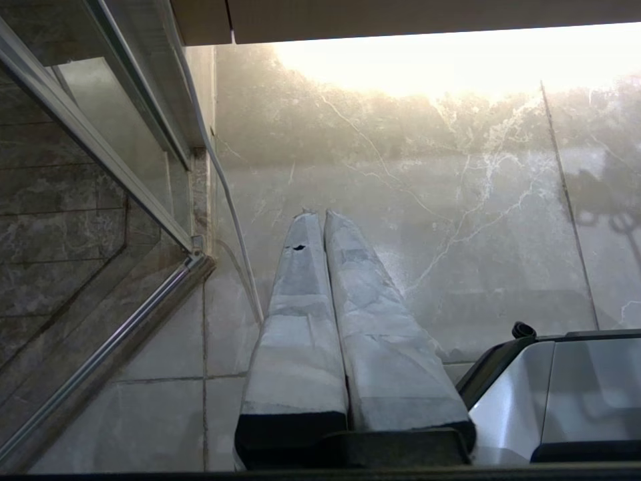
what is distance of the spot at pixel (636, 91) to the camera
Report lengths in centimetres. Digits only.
60
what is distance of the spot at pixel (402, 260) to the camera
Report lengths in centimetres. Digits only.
51
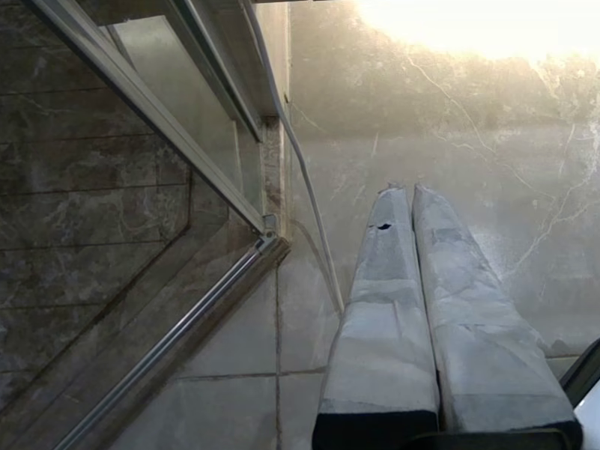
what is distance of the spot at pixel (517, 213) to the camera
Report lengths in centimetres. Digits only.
48
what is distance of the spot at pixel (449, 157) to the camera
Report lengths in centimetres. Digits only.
51
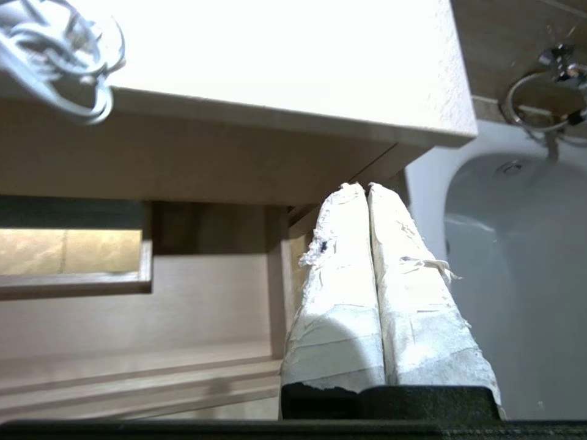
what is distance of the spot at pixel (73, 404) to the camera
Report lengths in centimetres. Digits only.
74
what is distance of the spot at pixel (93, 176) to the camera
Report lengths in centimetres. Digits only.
49
